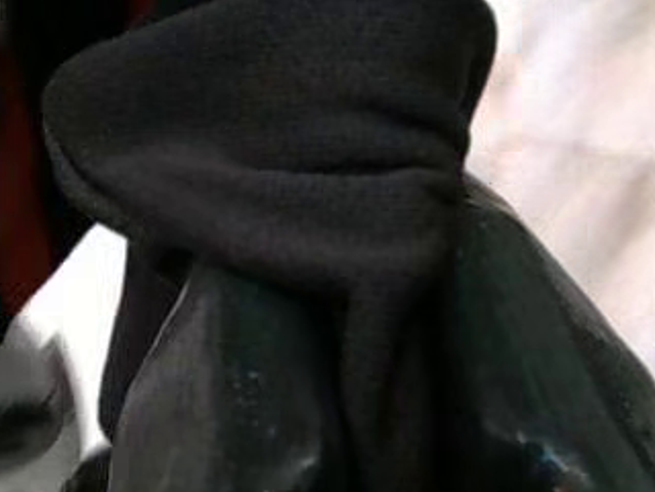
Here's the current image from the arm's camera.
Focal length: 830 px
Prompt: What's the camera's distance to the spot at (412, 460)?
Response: 2.4in.

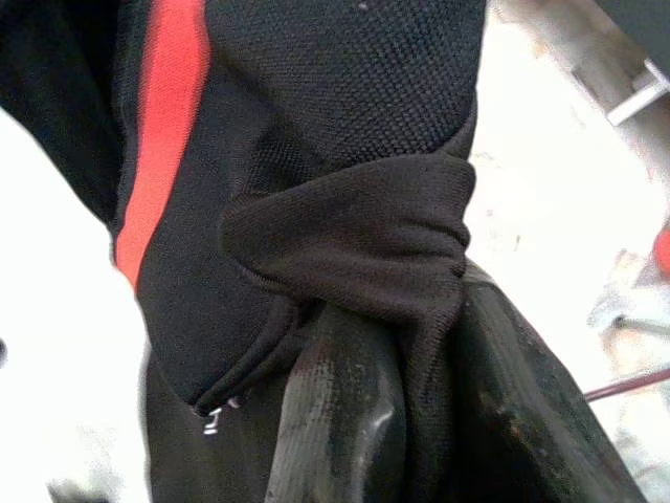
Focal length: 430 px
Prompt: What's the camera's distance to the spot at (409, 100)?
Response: 2.6in.

